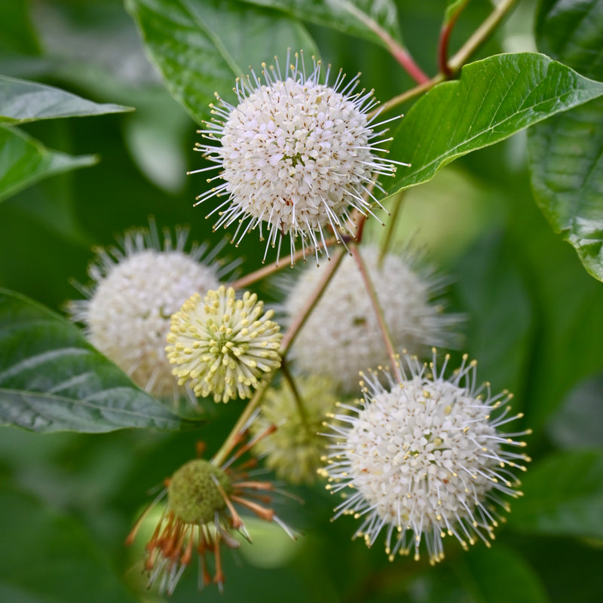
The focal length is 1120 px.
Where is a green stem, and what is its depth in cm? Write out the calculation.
Pixel: (377, 311)
Edges: (354, 245), (401, 379)
Span in the image = √((401 − 354)² + (379 − 245)²) = 142 px
Actual span ≈ 2.3 cm
Depth = focal length × actual span ÷ span in the image = 1120 × 2.3 ÷ 142 = 18.1 cm
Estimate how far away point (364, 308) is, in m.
0.214
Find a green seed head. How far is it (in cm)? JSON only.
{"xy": [197, 491], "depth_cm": 17.7}
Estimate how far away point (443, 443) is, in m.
0.175
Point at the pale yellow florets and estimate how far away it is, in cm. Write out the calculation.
Pixel: (224, 344)
Edges: (168, 359), (280, 329)
Span in the image = √((280 − 168)² + (359 − 329)²) = 116 px
Actual span ≈ 1.8 cm
Depth = focal length × actual span ÷ span in the image = 1120 × 1.8 ÷ 116 = 17.4 cm
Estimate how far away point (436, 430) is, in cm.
17.6
